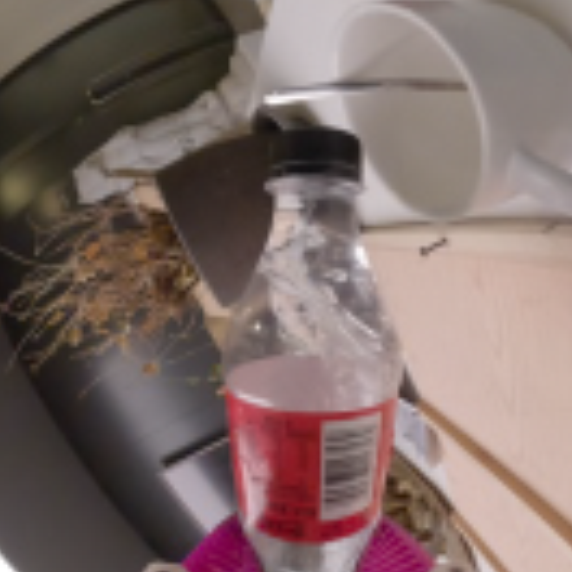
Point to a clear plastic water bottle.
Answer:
[314,400]

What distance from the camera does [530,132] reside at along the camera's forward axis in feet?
0.295

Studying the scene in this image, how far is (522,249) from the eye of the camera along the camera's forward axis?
0.177 meters

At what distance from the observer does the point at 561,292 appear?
6.95 inches

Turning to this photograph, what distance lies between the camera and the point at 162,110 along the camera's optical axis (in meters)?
2.698

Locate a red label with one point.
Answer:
[309,452]

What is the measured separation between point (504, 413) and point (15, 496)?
8.332 ft

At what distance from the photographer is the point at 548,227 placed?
15.9 centimetres

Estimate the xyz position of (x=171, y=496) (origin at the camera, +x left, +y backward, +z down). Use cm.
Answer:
(93.8, -254.0, 159.5)

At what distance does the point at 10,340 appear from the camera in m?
2.360

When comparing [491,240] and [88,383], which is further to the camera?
[88,383]

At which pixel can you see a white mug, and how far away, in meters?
(474, 97), 0.083 meters

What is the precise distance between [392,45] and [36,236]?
318.7cm

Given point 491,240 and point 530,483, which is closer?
point 491,240

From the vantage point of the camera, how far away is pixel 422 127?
163mm

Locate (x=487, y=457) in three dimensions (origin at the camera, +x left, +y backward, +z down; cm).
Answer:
(-22.8, -35.1, 18.4)

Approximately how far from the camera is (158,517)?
252.1 cm

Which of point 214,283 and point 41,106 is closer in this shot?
point 214,283

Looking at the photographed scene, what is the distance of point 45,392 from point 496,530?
3025mm

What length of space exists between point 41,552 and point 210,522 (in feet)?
4.657
